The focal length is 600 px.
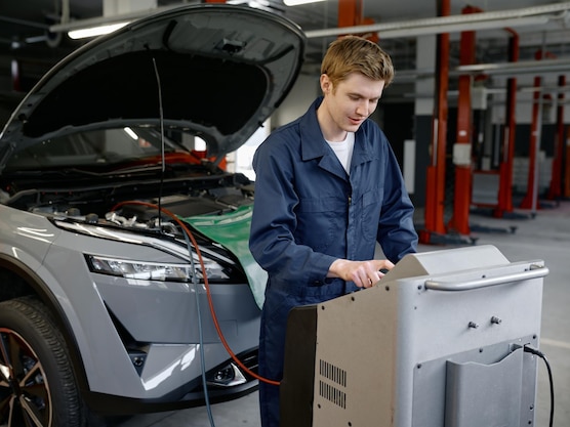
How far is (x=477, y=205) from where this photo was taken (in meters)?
11.9

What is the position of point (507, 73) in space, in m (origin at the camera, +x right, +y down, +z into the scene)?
(3.46, -2.18, 9.28)

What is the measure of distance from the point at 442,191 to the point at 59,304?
6685 millimetres

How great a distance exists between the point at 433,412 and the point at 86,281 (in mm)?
1298

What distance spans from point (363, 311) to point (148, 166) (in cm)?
228

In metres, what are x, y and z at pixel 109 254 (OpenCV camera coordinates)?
(-0.63, 0.15, 2.14)

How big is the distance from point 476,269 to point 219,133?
8.34ft

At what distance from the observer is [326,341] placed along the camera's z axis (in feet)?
4.99

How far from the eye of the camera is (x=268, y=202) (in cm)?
175

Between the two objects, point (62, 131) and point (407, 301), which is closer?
point (407, 301)

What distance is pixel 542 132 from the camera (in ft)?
60.7

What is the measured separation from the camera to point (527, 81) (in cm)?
1689

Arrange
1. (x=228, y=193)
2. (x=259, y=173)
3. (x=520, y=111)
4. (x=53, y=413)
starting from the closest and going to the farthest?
(x=259, y=173)
(x=53, y=413)
(x=228, y=193)
(x=520, y=111)

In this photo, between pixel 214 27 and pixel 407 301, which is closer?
pixel 407 301

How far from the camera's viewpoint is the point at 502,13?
18.6 feet

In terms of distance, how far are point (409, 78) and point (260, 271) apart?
1039 centimetres

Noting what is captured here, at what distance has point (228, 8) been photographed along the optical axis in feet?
8.31

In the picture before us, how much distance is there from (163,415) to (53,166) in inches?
57.0

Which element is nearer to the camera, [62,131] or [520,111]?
[62,131]

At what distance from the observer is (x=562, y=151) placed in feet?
54.7

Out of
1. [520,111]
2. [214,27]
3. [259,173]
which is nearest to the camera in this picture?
[259,173]

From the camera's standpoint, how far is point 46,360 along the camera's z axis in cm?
220

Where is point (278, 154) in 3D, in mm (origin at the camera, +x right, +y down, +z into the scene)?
(-20, -180, 1801)
